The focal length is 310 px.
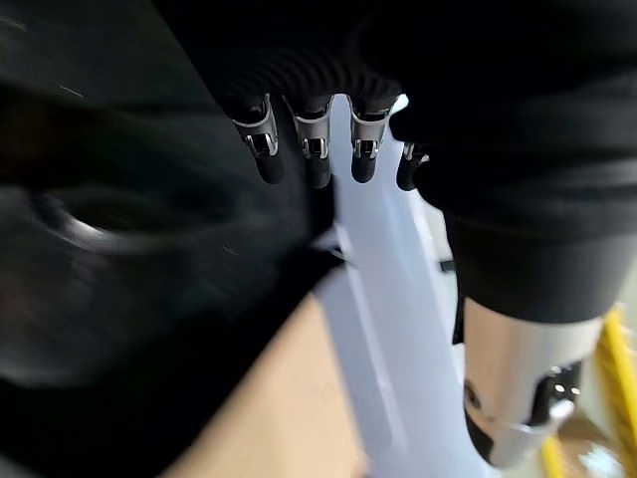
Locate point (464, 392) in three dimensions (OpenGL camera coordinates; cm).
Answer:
(4.4, -4.3, -9.8)

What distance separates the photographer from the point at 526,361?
80 mm

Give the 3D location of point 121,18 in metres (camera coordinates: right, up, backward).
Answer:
(-0.117, 0.138, -0.177)

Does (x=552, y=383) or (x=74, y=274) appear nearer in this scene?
(x=552, y=383)

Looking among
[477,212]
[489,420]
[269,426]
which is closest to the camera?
[477,212]

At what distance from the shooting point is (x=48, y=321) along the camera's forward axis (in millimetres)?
147

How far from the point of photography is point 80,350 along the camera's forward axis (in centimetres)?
14.9

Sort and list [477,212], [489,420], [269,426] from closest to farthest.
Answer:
1. [477,212]
2. [489,420]
3. [269,426]

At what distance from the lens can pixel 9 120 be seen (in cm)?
15.1

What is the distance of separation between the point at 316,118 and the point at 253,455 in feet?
0.440

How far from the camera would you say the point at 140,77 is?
18.4 centimetres

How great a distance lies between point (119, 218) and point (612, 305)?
211 mm

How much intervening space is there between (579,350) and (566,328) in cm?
1.2

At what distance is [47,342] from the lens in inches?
5.69

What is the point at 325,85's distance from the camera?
7.6 centimetres

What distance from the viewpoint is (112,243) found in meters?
0.170

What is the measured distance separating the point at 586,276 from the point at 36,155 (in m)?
0.230

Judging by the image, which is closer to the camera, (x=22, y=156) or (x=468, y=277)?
(x=468, y=277)

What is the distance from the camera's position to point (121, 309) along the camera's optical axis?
0.537ft

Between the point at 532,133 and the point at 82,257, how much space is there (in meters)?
0.197

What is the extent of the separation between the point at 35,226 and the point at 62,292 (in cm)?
3.6

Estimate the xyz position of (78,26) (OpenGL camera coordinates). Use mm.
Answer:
(-133, 125, -164)
